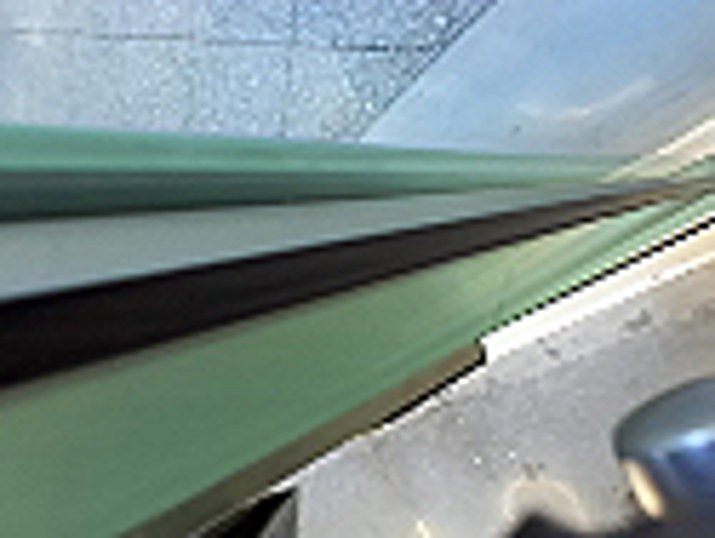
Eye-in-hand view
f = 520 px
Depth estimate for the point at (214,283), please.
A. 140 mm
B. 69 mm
A.

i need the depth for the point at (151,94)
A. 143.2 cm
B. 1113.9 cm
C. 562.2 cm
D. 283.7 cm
A.

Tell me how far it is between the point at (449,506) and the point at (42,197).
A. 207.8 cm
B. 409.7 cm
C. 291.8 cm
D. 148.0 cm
D.

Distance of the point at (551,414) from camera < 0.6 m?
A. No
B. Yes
A.

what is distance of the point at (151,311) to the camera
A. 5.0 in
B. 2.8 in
A.

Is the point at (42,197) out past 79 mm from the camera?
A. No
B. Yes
B.

